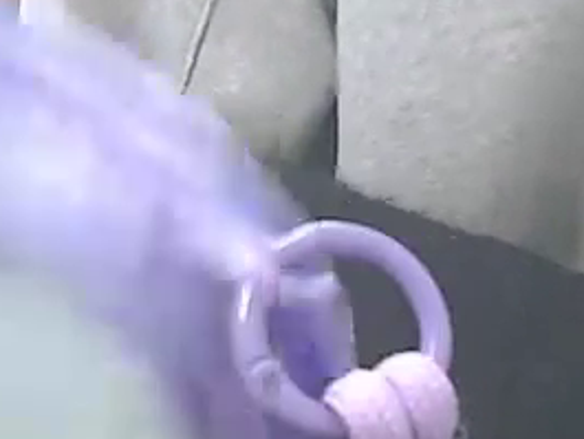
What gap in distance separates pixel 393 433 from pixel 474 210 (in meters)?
0.42

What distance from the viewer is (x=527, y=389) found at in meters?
0.36

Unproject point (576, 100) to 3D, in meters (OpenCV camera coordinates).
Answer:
(0.141, -0.060, 0.493)

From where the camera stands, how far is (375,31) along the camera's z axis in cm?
52.8

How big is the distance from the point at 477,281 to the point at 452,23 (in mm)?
152

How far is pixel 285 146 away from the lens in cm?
56.7

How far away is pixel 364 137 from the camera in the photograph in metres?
0.54

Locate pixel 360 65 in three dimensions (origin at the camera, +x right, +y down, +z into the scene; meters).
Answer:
(0.036, -0.081, 0.539)

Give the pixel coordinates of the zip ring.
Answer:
(395,257)

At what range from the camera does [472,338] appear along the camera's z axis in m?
0.38

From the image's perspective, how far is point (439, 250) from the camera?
1.407 ft

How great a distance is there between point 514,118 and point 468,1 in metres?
0.06

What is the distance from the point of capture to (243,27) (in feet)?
1.87

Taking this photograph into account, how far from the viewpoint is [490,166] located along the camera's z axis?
518mm
